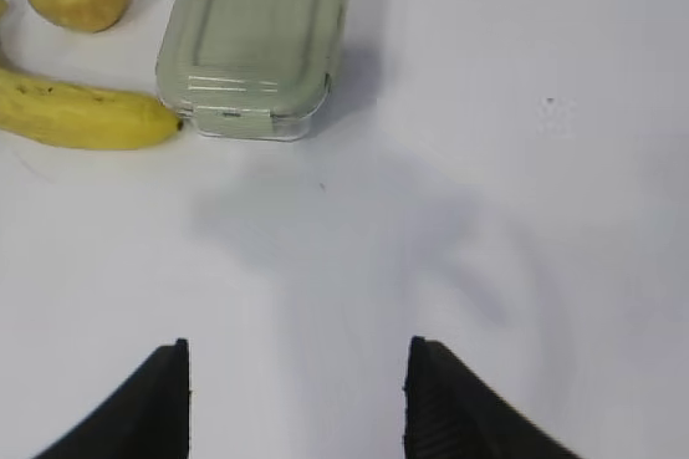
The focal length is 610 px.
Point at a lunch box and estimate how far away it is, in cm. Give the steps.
Location: (255, 49)
Edge pixels: (159, 52), (336, 61)
Span in pixels = √((336 − 159)² + (61 − 52)²) = 177 px
Actual span ≈ 10.4 cm
Depth = focal length × actual span / span in pixels = 610 × 10.4 / 177 = 35.8 cm
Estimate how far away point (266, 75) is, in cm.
34.3
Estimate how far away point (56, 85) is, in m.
0.385
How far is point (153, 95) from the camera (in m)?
0.419
